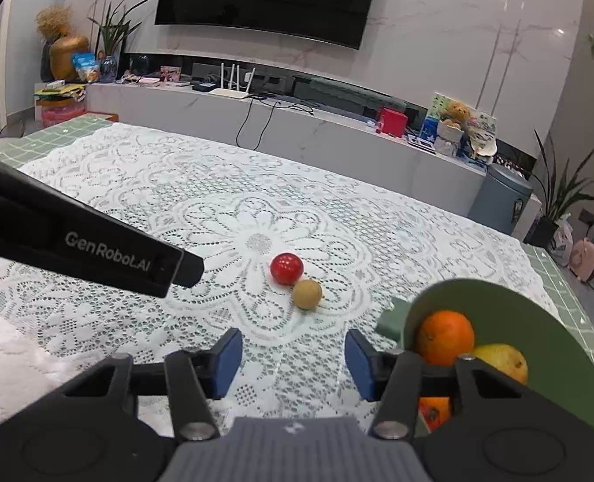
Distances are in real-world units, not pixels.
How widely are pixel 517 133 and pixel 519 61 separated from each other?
0.430m

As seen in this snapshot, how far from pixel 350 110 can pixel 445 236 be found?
1.437 meters

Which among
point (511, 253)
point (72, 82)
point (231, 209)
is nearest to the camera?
point (231, 209)

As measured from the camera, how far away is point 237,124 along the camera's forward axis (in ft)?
5.290

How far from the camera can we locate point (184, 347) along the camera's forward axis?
0.745 ft

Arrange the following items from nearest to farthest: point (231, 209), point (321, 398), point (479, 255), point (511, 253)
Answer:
point (321, 398), point (231, 209), point (479, 255), point (511, 253)

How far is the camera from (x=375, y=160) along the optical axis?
5.115 ft

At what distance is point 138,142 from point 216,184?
0.231 meters

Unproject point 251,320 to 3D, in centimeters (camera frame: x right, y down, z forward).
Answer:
(-3.7, 6.5, 26.6)

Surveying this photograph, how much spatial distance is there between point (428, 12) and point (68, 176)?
5.808 feet

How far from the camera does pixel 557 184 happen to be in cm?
146.5

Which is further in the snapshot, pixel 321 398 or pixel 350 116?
pixel 350 116

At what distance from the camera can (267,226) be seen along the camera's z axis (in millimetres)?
389

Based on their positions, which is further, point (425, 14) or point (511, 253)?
point (425, 14)

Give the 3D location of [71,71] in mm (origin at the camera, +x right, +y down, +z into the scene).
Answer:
(-1518, -1174, 1634)

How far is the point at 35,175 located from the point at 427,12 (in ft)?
5.914

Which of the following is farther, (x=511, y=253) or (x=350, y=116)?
(x=350, y=116)

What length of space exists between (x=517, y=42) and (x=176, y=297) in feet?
6.594

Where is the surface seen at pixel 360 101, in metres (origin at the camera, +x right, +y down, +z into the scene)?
(0.355, -0.782, 1.714)

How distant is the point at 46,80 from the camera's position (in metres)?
1.693

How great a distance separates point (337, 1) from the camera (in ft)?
4.378

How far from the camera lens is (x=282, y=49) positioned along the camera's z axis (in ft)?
5.242

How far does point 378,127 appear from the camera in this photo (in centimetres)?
158.0
